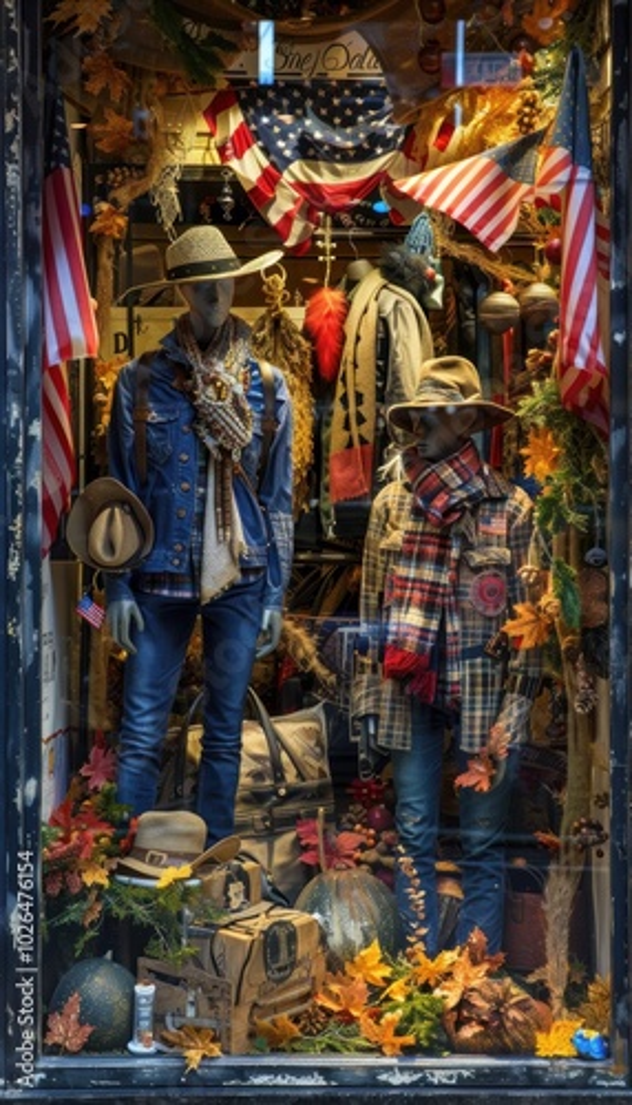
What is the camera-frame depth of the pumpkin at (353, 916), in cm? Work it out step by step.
Edge pixels: (295, 908), (397, 908)
Physical span across the line of sight ≈ 29.3 cm
Span in the image = 397 − 295 = 102 px
Focal length ≈ 1660 px
Distance from the camera = focal length × physical span / span in the image = 1660 × 29.3 / 102 = 476.8 cm
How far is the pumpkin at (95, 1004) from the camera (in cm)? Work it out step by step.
Edge pixels: (92, 958), (92, 1051)
Physical span across the line of sight ≈ 25.7 cm
Span in the image = 1051 − 958 = 93 px
Distance from the camera = focal length × physical span / span in the image = 1660 × 25.7 / 93 = 458.7 cm
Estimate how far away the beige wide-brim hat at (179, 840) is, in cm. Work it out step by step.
Edge pixels: (131, 848), (240, 847)
Physical span across the line of sight ≈ 31.2 cm
Span in the image = √((240 − 131)² + (848 − 847)²) = 109 px
Distance from the camera = focal length × physical span / span in the image = 1660 × 31.2 / 109 = 475.2 cm
